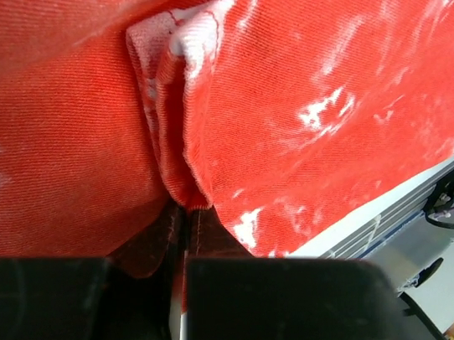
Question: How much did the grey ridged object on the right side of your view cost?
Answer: I can't tell its price from the photo.

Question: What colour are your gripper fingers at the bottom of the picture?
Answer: My gripper fingers are black.

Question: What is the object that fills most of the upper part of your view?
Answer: A piece of cloth

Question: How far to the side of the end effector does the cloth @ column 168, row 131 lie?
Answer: Left 0.007m

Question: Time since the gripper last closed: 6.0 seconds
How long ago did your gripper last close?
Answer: My gripper last closed 6.0 seconds ago.

